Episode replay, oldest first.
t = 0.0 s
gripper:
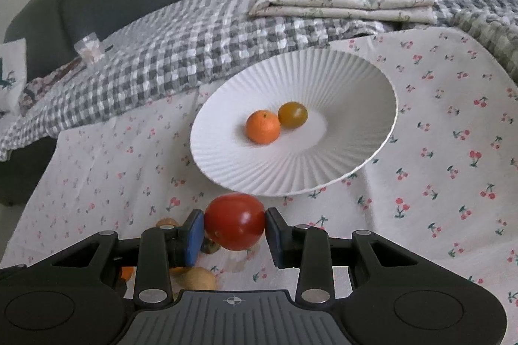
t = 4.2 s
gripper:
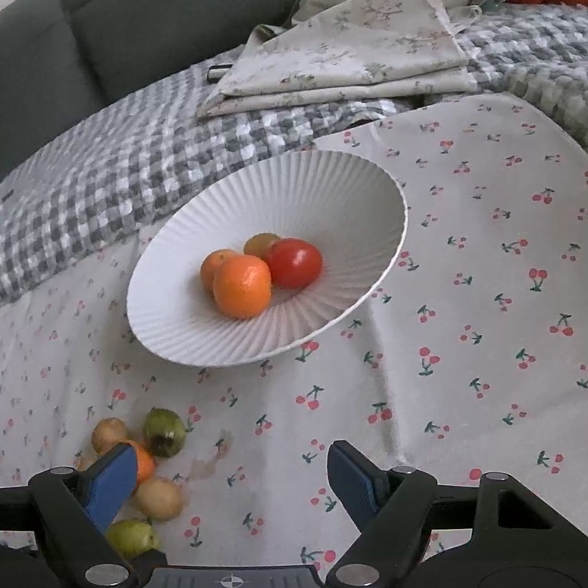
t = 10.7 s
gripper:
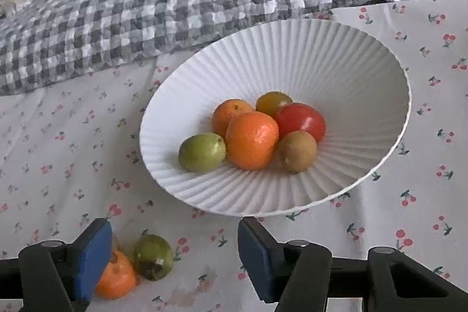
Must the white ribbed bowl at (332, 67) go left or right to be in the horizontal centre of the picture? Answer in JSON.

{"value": "left"}

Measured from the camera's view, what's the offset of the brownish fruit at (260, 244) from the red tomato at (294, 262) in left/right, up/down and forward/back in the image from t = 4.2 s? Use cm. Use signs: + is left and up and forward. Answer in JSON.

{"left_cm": 2.1, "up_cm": 2.1, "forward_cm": 3.4}

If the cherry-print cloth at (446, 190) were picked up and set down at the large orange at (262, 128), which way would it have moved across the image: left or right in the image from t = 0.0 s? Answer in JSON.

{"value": "left"}

